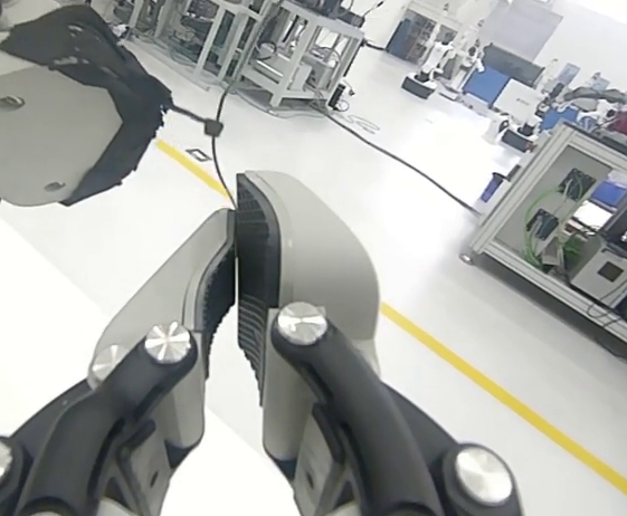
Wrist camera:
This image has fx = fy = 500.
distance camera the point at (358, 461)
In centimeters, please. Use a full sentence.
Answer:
The point at (358, 461) appears at a camera distance of 7.4 cm.
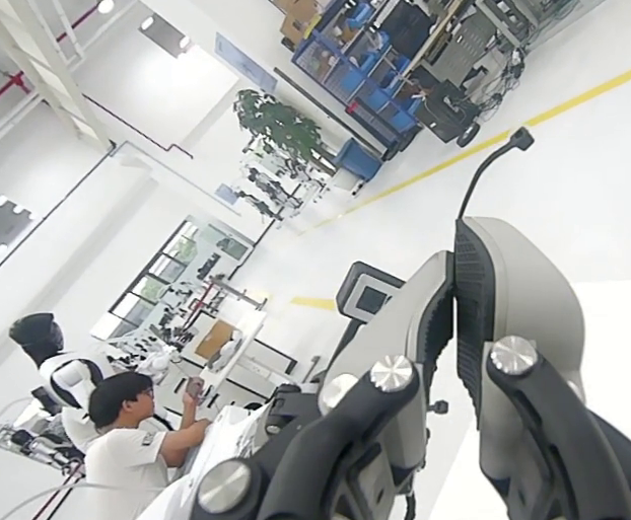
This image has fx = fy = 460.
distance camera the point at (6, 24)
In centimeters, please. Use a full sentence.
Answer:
The point at (6, 24) appears at a camera distance of 641.6 cm.
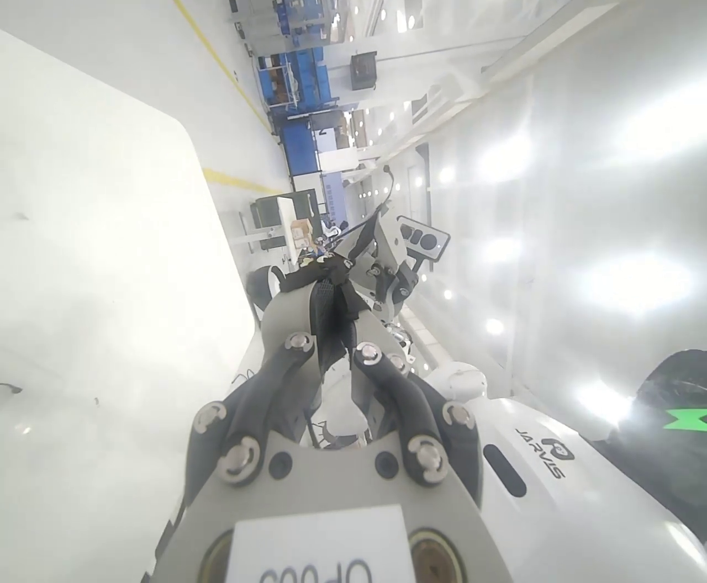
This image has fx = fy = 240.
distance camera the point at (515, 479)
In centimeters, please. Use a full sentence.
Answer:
The point at (515, 479) appears at a camera distance of 32.9 cm.
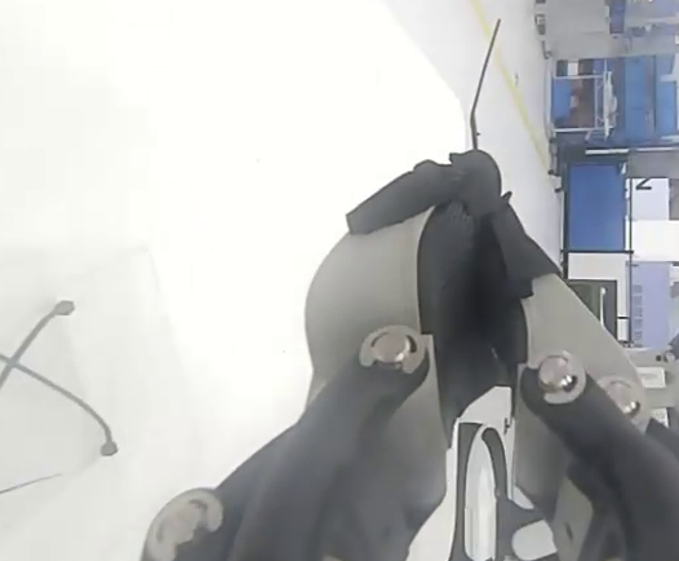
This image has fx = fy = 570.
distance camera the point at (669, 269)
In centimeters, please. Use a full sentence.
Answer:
The point at (669, 269) appears at a camera distance of 555.4 cm.
